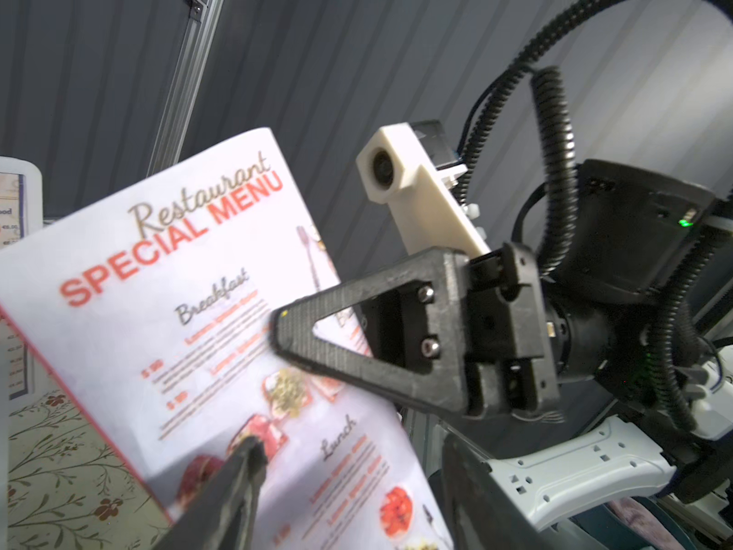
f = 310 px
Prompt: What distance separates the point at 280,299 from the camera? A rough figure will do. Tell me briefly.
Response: 12 cm from the camera.

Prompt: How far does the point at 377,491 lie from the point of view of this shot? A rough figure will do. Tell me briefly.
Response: That's 12 cm.

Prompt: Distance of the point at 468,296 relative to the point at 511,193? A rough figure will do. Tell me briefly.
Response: It's about 46 cm.

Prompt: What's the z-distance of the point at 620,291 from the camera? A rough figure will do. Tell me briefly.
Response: Looks like 17 cm.

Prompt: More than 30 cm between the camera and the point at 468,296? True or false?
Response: false

